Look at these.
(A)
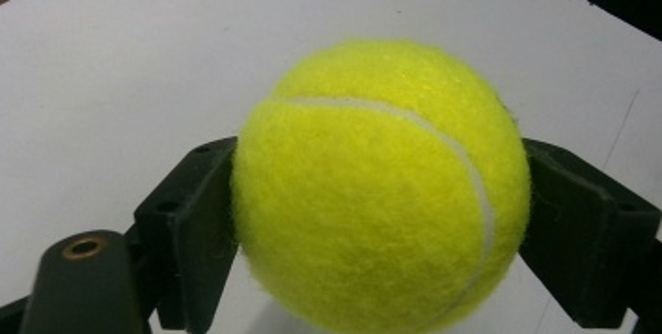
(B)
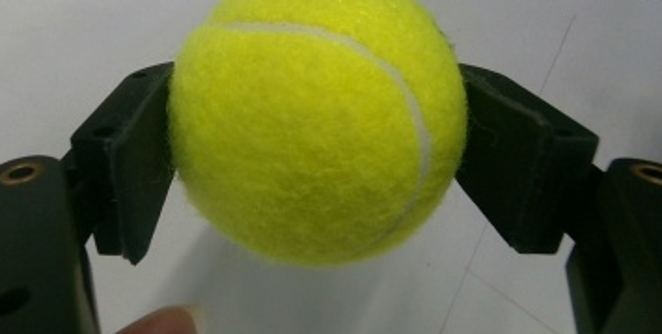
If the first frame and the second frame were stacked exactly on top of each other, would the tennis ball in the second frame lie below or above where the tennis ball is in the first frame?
above
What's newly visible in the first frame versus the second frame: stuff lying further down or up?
up
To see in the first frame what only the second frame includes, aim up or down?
down
